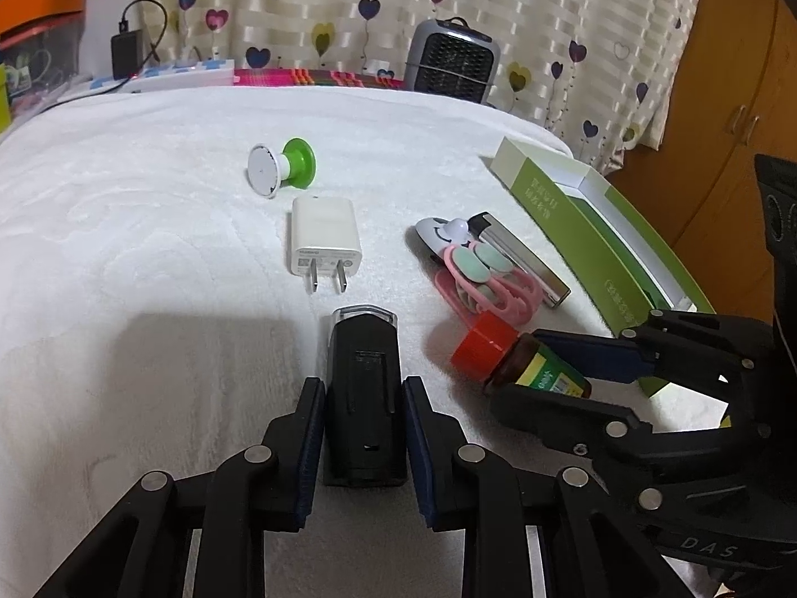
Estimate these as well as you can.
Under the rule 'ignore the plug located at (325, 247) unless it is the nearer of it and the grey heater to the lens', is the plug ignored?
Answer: no
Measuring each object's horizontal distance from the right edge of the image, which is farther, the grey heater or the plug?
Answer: the plug
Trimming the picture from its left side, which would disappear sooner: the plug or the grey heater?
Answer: the plug
